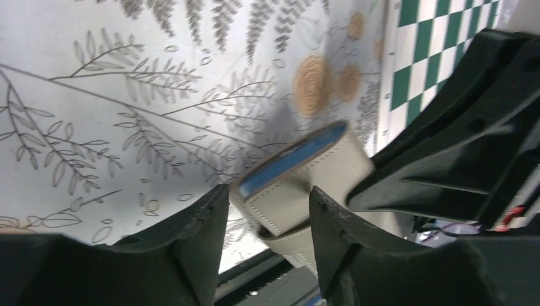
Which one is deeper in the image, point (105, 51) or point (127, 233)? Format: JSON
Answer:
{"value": "point (127, 233)"}
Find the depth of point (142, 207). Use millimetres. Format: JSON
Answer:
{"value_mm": 127}
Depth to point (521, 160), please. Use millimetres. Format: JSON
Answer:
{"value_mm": 139}
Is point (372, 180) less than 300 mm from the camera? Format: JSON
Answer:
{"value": true}
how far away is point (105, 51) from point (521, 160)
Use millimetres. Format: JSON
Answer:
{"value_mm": 198}
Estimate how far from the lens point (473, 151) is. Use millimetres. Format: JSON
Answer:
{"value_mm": 153}
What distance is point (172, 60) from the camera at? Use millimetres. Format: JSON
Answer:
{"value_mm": 117}
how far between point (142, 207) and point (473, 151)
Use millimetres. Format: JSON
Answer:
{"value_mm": 178}
